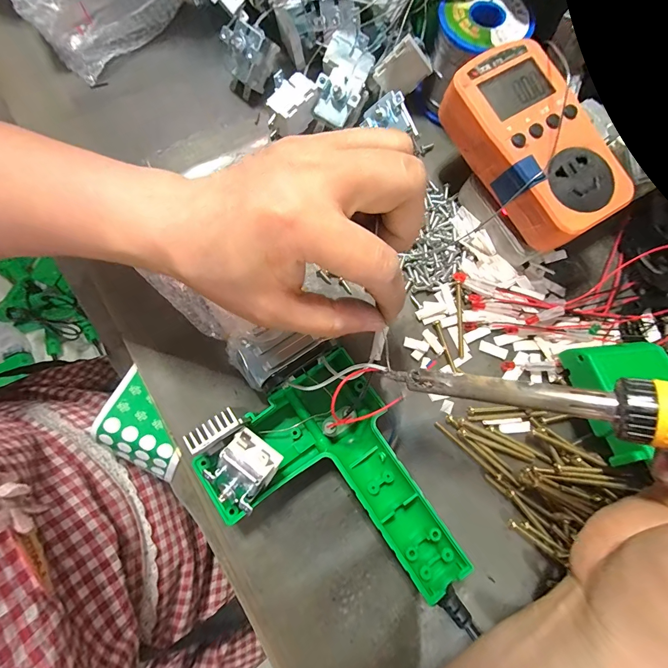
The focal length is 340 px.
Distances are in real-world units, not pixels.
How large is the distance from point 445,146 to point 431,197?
0.053m

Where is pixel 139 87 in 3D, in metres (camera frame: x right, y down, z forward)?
(-0.164, -0.207, 0.290)

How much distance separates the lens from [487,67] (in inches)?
8.50

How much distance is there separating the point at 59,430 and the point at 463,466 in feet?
1.012

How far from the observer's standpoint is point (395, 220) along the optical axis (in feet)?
0.464

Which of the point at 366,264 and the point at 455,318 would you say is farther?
the point at 455,318

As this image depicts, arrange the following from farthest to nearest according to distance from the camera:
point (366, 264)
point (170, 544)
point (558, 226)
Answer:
point (170, 544) → point (558, 226) → point (366, 264)

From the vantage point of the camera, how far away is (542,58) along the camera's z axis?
21.9cm

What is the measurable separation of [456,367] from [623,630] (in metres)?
0.157

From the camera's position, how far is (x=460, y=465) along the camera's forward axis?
240 millimetres

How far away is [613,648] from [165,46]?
1.533ft

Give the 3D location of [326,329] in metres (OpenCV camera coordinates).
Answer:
(-0.003, -0.002, 0.156)

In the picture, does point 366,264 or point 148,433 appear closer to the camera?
point 366,264

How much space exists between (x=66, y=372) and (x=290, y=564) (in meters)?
0.307

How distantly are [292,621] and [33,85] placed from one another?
454 millimetres

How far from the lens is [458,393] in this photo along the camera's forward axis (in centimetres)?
16.4

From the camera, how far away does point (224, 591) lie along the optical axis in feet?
1.053

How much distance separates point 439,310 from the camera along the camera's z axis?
25.5cm

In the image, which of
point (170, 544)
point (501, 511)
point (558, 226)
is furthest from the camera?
point (170, 544)

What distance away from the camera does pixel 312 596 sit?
0.220m

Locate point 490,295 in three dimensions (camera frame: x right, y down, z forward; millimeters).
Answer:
(115, -28, 254)

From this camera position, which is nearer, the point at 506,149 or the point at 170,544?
the point at 506,149

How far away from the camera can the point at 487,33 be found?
23.4 cm
